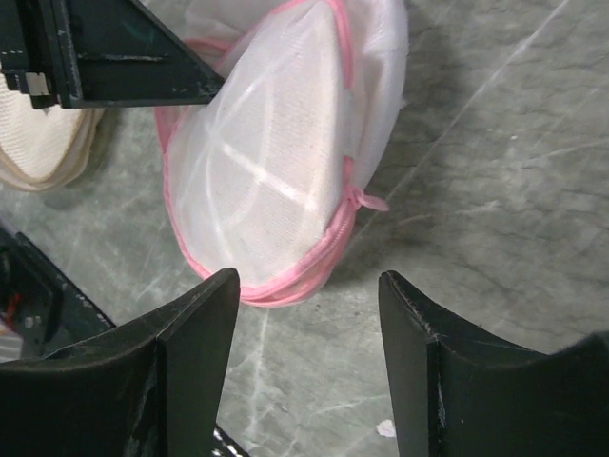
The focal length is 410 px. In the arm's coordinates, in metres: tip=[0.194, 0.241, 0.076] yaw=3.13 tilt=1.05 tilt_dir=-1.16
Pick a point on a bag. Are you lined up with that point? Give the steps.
Bag: pixel (274, 151)
Going straight down, the gripper lands at: (331, 276)
Gap right in the picture ≈ -0.021 m
Gap up in the picture ≈ 0.050 m
Picture right, in the arm's axes = (cos(yaw), sin(yaw)) = (cos(3.13), sin(3.13)) = (-1.000, 0.012)
Picture up, in the arm's axes = (-sin(yaw), cos(yaw)) = (-0.012, -1.000)
Move = gap right · picture right + gap up · picture up = -0.021 · (-1.000, 0.012) + 0.050 · (-0.012, -1.000) = (0.020, -0.050) m
New position = tip + move = (0.194, 0.241) + (0.020, -0.050) = (0.214, 0.191) m
Distance to move = √(0.020² + (-0.050)²) = 0.054 m
Lined up (within 0.02 m)? 0.054 ≥ 0.02, so no
